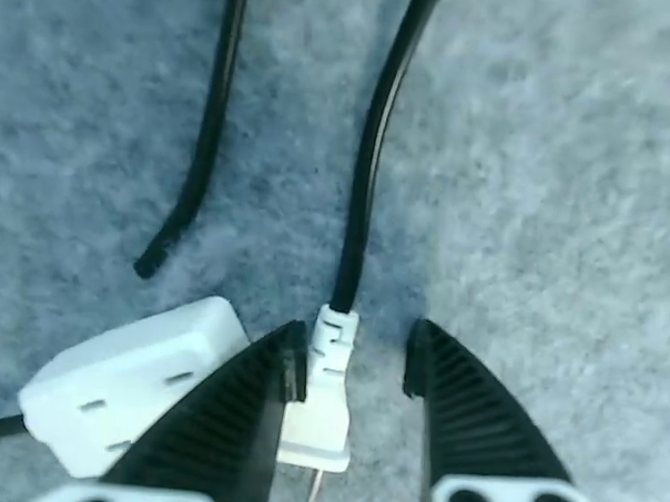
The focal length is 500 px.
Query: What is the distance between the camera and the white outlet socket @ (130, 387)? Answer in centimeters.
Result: 13.2 cm
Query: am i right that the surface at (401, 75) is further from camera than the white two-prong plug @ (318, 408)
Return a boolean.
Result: False
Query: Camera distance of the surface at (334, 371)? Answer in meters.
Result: 0.142 m
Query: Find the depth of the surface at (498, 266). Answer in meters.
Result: 0.136 m
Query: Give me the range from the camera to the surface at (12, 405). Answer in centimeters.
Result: 16.3 cm
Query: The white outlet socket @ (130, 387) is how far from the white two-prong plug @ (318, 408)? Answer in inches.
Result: 2.0 in
